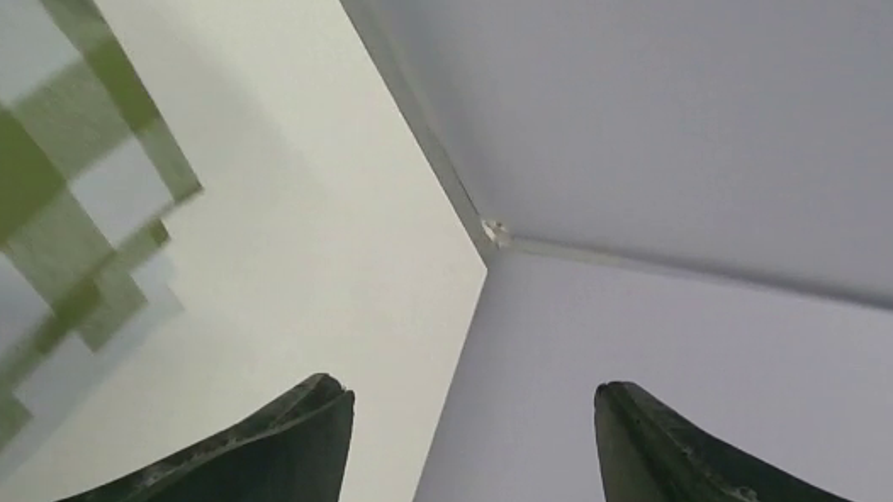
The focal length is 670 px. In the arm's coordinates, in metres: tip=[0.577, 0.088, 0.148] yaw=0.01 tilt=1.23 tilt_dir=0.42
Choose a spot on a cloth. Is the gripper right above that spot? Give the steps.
Cloth: pixel (67, 168)
Going straight down, the gripper lands at: (71, 300)
Gap right in the image ≈ 0.006 m
Gap up in the image ≈ 0.037 m
Image right, in the arm's axes = (cos(yaw), sin(yaw)) = (cos(0.01), sin(0.01)) = (1.000, 0.010)
Image up, in the arm's axes = (-sin(yaw), cos(yaw)) = (-0.010, 1.000)
Move = gap right · image right + gap up · image up = 0.006 · (1.000, 0.010) + 0.037 · (-0.010, 1.000) = (0.006, 0.037) m
Goal = tip + move = (0.577, 0.088) + (0.006, 0.037) = (0.583, 0.125) m
Length of the move = √(0.006² + 0.037²) = 0.037 m
Lined up (within 0.02 m)? 0.037 ≥ 0.02, so no
